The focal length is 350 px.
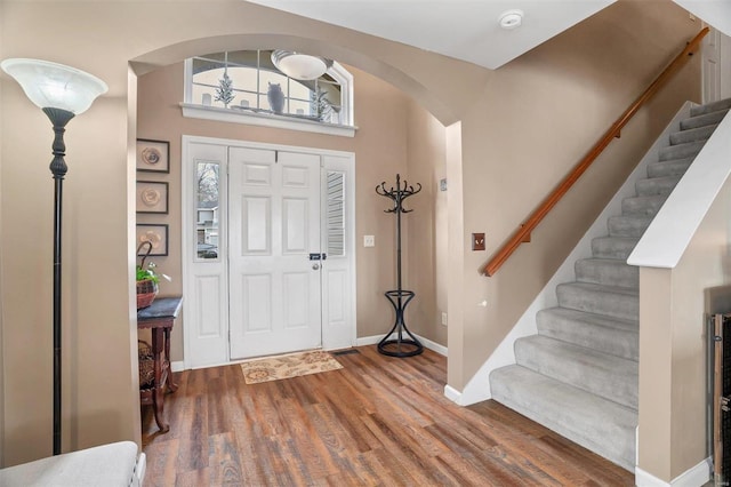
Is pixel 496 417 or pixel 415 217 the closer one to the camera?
pixel 496 417

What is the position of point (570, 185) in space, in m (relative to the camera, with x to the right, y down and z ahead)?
(1.67, -0.47, 2.84)

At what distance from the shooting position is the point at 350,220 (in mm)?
3891

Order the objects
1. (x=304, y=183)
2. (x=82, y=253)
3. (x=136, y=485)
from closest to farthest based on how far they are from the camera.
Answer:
(x=136, y=485) → (x=82, y=253) → (x=304, y=183)

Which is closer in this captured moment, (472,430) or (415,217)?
(472,430)

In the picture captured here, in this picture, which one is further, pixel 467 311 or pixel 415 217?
pixel 415 217

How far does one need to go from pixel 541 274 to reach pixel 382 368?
162cm

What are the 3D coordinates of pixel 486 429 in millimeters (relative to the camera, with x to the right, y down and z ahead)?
(753, 1160, 2174)

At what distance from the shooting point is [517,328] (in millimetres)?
2734

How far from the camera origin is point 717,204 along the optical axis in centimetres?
169

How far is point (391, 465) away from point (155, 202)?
2.80m

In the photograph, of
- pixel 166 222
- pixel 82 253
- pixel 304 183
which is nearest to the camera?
pixel 82 253

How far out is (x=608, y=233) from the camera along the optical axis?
10.4 feet

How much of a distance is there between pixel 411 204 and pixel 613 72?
2.27 metres

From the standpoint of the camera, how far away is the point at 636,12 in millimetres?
3547

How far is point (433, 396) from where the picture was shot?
266cm

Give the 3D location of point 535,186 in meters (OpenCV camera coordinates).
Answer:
(1.37, -0.46, 2.80)

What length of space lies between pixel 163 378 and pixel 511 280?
263 cm

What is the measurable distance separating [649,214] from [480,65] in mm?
1975

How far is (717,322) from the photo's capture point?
5.36ft

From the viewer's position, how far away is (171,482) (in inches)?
67.7

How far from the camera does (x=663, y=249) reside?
1.58m

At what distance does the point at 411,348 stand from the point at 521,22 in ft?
10.0
